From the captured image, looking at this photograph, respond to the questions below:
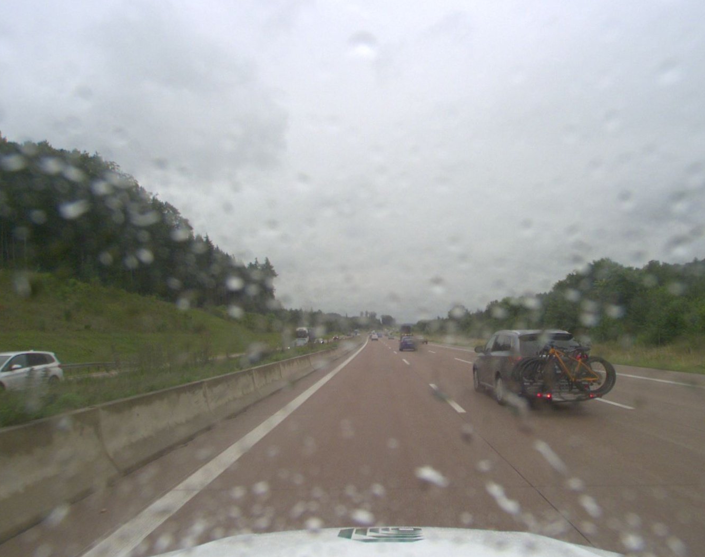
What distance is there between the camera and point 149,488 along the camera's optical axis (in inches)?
201

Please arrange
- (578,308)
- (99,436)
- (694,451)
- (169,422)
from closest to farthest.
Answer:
(99,436)
(694,451)
(169,422)
(578,308)

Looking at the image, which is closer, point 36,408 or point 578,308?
point 36,408

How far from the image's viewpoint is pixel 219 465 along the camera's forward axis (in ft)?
19.8

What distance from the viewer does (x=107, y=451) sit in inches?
224

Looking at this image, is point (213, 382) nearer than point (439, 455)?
No

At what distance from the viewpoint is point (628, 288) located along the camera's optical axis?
68671 mm

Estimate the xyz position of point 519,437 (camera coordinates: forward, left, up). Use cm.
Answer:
(729, -250, -233)

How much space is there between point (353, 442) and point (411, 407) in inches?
147

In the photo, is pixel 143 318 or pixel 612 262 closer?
pixel 612 262

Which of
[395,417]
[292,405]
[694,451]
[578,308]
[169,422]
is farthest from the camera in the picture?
[578,308]

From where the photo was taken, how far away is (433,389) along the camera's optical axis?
46.0 ft

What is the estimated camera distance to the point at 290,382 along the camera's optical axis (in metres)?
16.5

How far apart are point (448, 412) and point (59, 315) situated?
190ft

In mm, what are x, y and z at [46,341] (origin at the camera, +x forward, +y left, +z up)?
(46983, 27538, -5806)

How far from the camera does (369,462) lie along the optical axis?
601 centimetres

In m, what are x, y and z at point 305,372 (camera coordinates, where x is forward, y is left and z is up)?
(19.86, 1.82, -3.70)

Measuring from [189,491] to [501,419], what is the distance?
5.78 m

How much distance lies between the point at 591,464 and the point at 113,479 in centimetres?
538

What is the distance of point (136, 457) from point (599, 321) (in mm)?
62983

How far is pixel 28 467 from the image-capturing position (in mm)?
4472

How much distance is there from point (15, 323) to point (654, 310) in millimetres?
61097

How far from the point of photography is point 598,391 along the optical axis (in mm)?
8173
